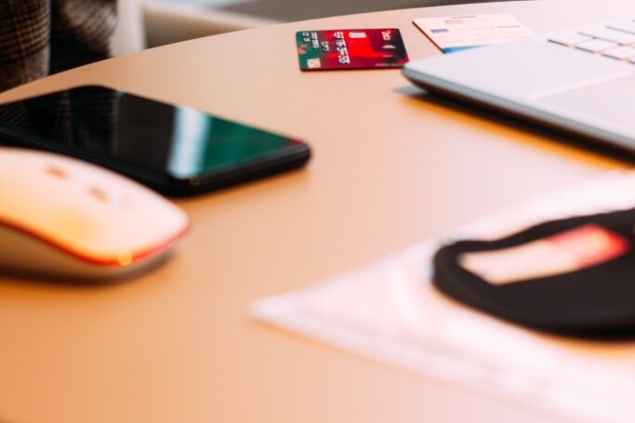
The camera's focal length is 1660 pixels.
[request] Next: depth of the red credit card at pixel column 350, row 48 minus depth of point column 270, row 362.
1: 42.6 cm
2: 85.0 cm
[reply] 1
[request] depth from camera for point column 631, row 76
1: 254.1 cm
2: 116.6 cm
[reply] 2
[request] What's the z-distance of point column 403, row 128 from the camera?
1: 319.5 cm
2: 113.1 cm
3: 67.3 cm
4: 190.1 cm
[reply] 2
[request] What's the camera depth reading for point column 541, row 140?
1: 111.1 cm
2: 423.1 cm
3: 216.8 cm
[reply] 1
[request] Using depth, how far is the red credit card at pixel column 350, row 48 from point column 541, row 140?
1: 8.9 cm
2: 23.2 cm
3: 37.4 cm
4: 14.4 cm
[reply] 2
